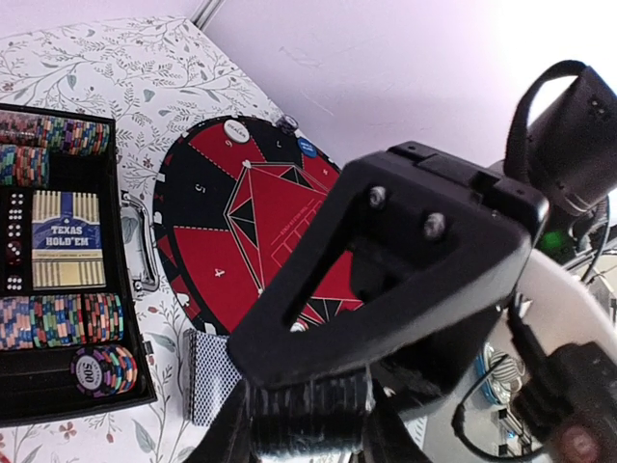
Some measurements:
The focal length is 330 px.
What depth would a depth sensor at the camera report for the spot at (x=41, y=282)? Measure in m. Reply in plain English.
Answer:
From where the picture was taken, the spot at (x=41, y=282) is about 0.201 m away.
Work out how far the spot at (x=578, y=134) is from the camera's viewpoint. Measure in m. Reply in plain English.
Answer:
Relative to the camera, the spot at (x=578, y=134) sits at a depth of 0.108 m.
whats closer to the camera the spot at (x=120, y=405) or the spot at (x=40, y=181)
Reply in plain English.
Answer:
In this photo, of the spot at (x=120, y=405) and the spot at (x=40, y=181), the one closer to the camera is the spot at (x=120, y=405).
Which is at less depth: the spot at (x=358, y=149) or the spot at (x=162, y=361)? Reply in plain English.
Answer:
Checking the spot at (x=358, y=149) against the spot at (x=162, y=361), the one with less depth is the spot at (x=162, y=361).
Work out how far the spot at (x=77, y=231) is from the camera's viewpoint. Measure in m. Reply in plain English.
Answer:
The distance between the lens and the spot at (x=77, y=231) is 0.240 m.
